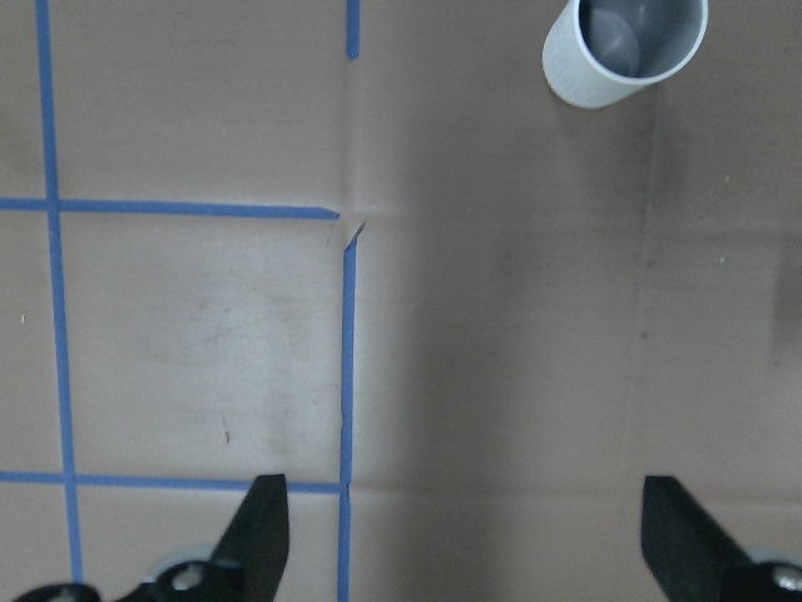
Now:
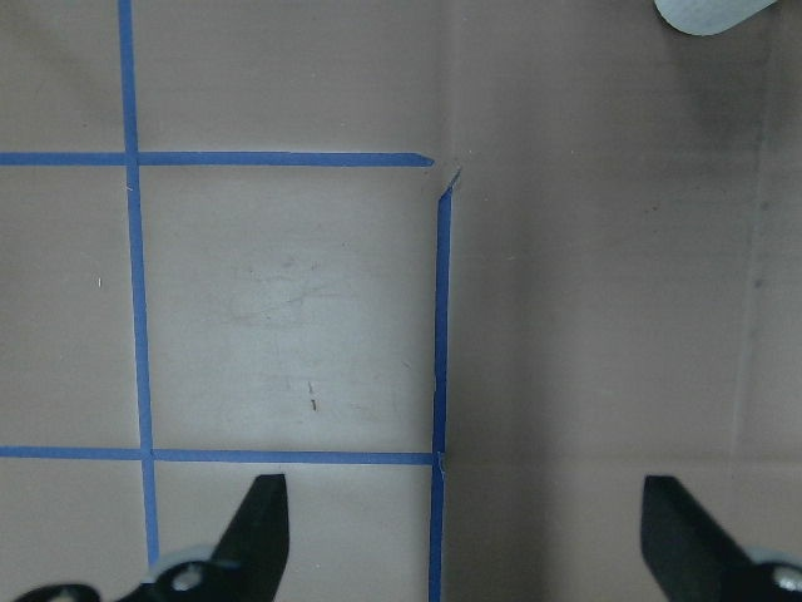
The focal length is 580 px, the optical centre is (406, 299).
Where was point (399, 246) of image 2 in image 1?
[307, 292]
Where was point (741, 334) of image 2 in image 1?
[624, 381]
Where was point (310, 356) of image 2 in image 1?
[223, 392]
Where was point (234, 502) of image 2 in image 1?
[153, 525]
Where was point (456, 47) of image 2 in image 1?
[362, 108]
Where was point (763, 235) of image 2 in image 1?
[647, 290]
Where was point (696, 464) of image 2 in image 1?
[582, 498]
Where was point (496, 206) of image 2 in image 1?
[399, 258]
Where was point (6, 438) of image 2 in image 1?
out of view
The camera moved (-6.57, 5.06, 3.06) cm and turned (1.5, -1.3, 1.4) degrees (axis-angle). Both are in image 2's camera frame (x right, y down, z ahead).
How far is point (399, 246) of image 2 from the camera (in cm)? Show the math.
In image 1: (307, 292)
Lens distortion: small
Corrected for the turn = (307, 292) rotated by (-1.5, 1.3, -1.4) degrees = (321, 309)
Parallax in x = 321 - 399 = -78 px
Pixels from centre = 321 - 406 = -85 px
Depth = (focal length × move right - pixels from centre × move ahead) / parallax = (580 × (-6.57) - (-85) × 3.06) / (-78) = (-3810.6 - (-260.1)) / (-78) = -3550.5 / (-78) = 45.5 cm
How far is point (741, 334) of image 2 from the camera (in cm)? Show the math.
In image 1: (624, 381)
Lens distortion: small
Corrected for the turn = (624, 381) rotated by (-1.5, 1.3, -1.4) degrees = (642, 392)
Parallax in x = 642 - 741 = -99 px
Pixels from centre = 642 - 406 = 236 px
Depth = (focal length × move right - pixels from centre × move ahead) / parallax = (580 × (-6.57) - 236 × 3.06) / (-99) = (-3810.6 - 722.16) / (-99) = -4532.76 / (-99) = 45.8 cm
